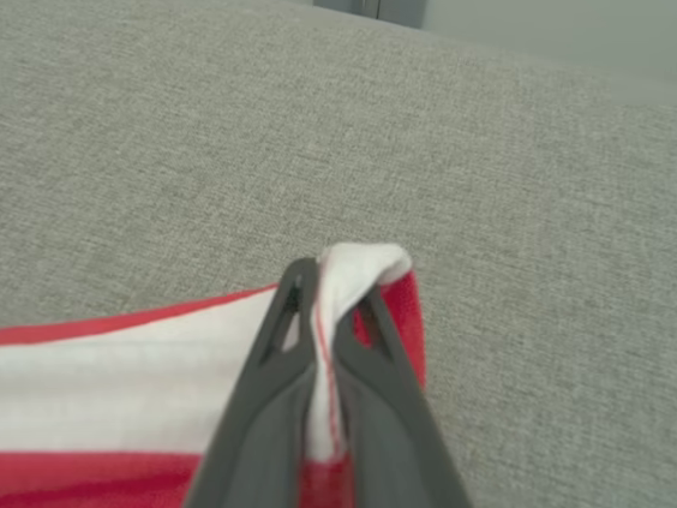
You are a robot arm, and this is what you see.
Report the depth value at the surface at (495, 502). 0.136 meters
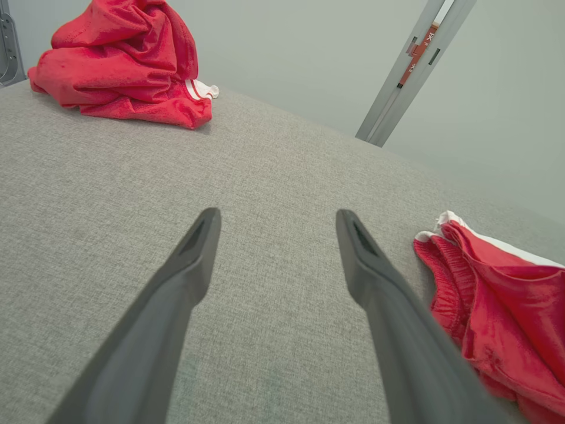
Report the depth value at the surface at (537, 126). 0.688 meters
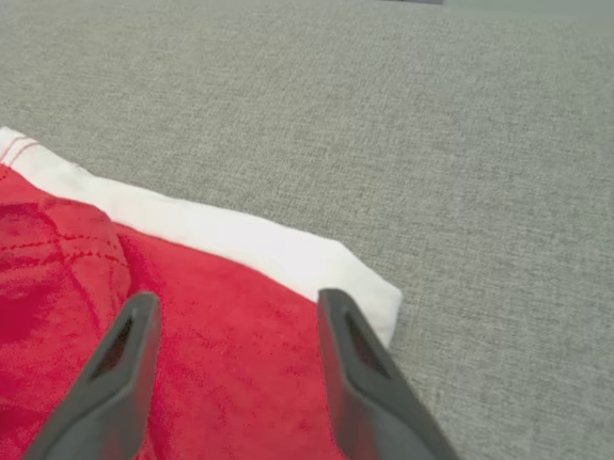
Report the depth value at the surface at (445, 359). 0.170 meters
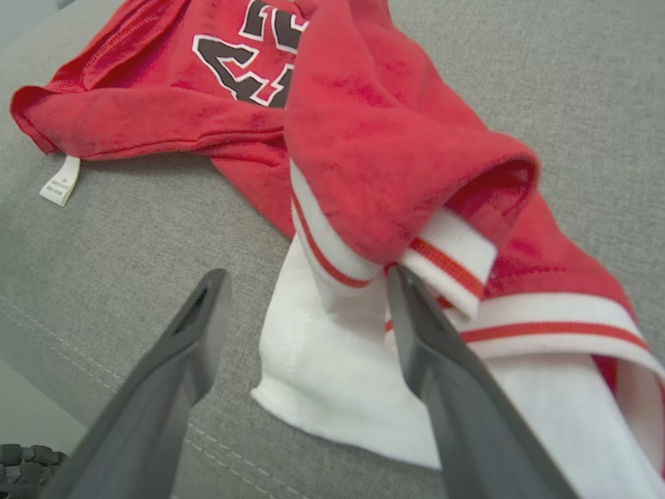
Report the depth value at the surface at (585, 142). 0.183 meters
